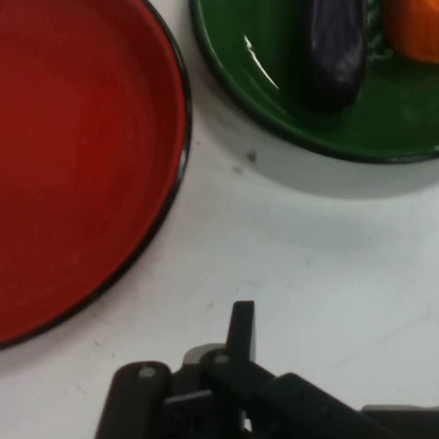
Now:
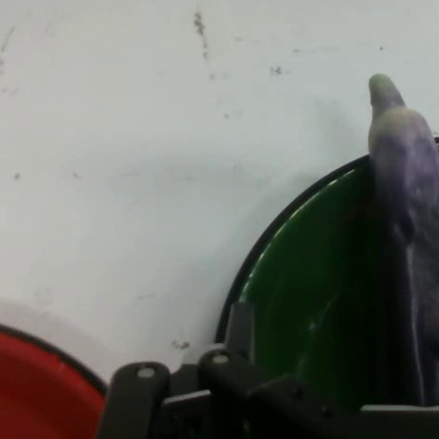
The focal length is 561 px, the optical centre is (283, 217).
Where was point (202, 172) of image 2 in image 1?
out of view
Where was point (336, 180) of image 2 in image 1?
out of view
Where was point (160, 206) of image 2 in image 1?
out of view
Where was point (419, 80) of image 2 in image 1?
out of view
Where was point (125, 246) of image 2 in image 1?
out of view
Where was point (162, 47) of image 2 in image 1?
out of view
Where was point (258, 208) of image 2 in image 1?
out of view
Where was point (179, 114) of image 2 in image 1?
out of view
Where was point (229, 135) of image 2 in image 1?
out of view
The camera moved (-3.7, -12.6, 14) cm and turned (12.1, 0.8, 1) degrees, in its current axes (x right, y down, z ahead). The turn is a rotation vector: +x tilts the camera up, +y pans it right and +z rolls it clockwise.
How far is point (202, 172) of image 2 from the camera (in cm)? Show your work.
Same point in image 1: out of view, so can't triangulate
Depth by eye ≈ 28.9 cm
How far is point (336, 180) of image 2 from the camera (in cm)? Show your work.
Same point in image 1: out of view, so can't triangulate
Depth by eye ≈ 24.6 cm
